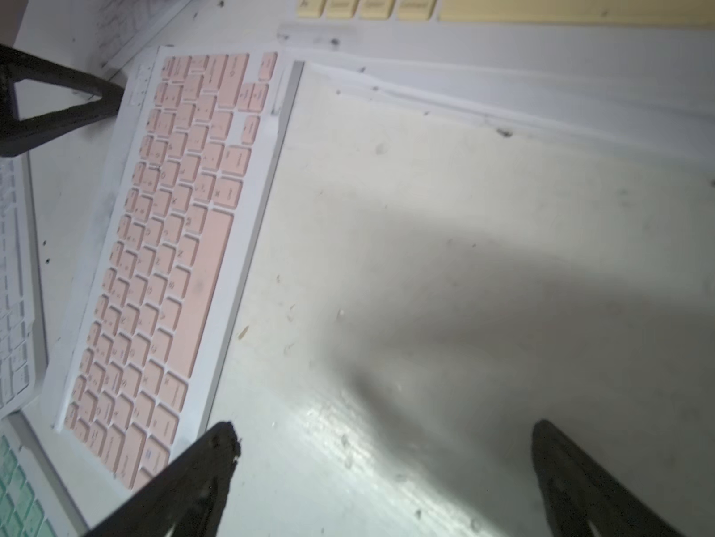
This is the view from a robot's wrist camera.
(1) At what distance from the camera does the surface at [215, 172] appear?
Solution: ~17.9 centimeters
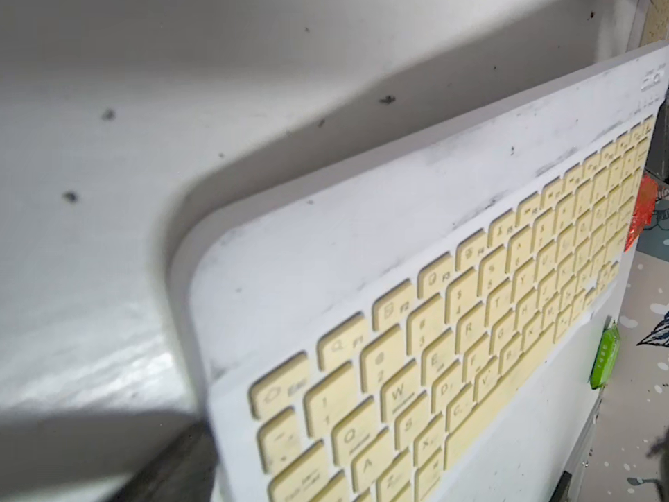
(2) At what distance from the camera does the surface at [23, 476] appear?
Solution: ~8.4 centimeters
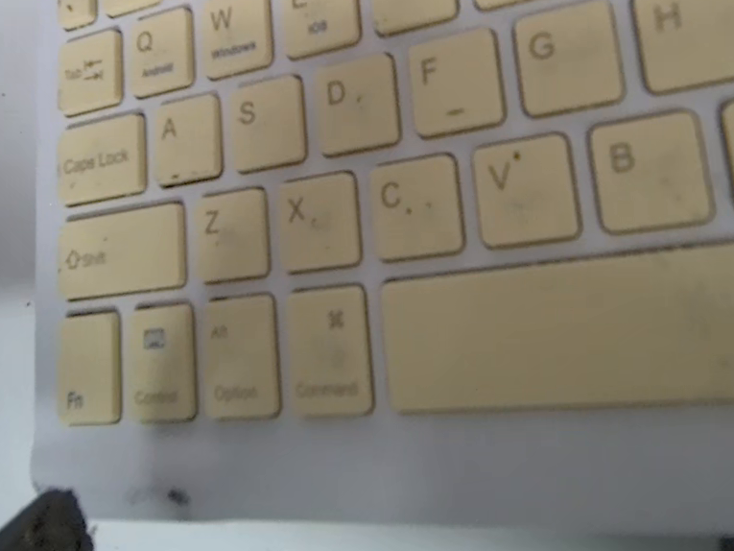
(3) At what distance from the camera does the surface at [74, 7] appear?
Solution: ~13.2 centimeters
